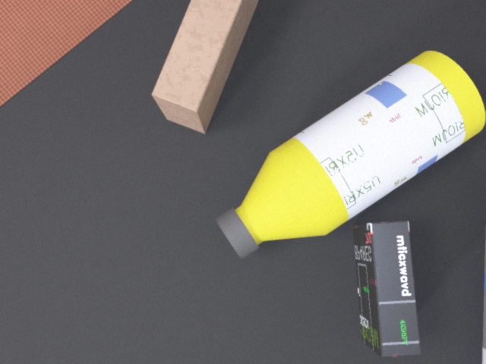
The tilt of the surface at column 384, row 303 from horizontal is 0 degrees.
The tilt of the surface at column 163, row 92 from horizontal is 0 degrees.
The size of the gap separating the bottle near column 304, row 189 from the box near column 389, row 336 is 7mm.
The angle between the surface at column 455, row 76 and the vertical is 79 degrees.
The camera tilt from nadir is 7 degrees.
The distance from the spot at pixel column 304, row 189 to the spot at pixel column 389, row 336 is 96mm.
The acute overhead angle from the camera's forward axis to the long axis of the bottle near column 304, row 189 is 58 degrees.
